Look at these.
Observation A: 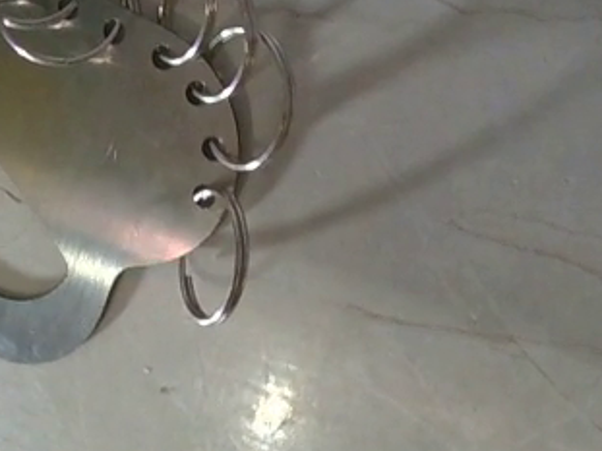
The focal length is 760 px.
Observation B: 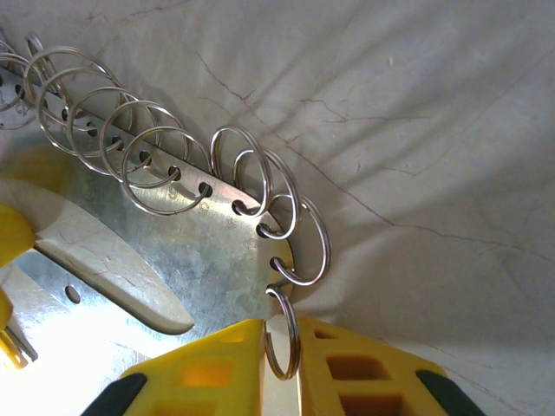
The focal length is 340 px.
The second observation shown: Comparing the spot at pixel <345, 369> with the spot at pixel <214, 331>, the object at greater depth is the spot at pixel <214, 331>.
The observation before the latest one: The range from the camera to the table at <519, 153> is 117 mm.
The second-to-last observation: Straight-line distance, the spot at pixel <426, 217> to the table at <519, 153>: 17 mm.
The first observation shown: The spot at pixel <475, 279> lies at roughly 122 mm from the camera.
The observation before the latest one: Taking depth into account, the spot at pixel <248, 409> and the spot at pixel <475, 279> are 47 mm apart.
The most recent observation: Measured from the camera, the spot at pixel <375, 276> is 82 mm away.
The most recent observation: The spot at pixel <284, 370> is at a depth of 102 mm.
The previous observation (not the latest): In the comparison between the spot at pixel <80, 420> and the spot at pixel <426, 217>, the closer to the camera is the spot at pixel <426, 217>.
